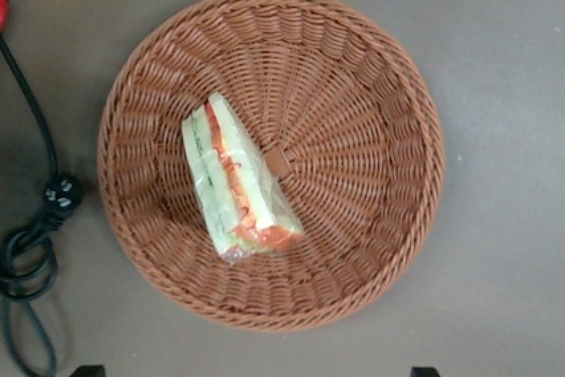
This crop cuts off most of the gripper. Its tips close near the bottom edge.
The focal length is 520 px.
(1) Compute the displacement from the fingertips to the single sandwich near x=234, y=182 in the end-effector frame. Report lengths in mm.
Solution: That's 37 millimetres left, 34 millimetres up and 237 millimetres forward.
(2) The gripper needs to line up with the basket near x=383, y=222; what side-to-side move does that take in mm?
Solution: About 91 millimetres right, I think.
(3) How far forward until the jaws are level with the basket near x=383, y=222 in mm?
Solution: About 314 millimetres.
